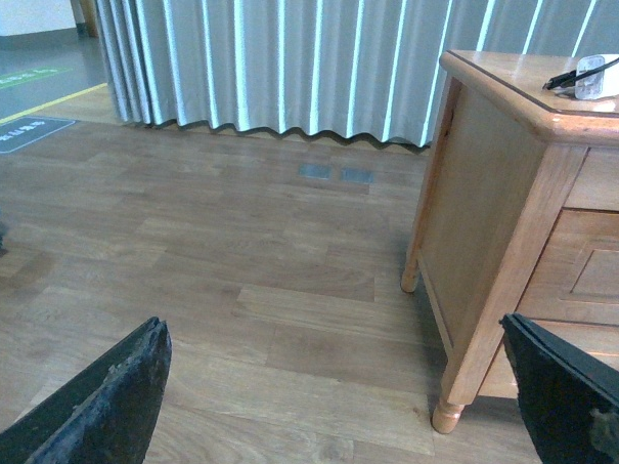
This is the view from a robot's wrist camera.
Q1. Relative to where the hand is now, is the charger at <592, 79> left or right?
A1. right

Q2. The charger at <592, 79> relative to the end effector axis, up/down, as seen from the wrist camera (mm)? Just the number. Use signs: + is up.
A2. 14

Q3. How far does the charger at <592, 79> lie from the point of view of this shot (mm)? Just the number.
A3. 395

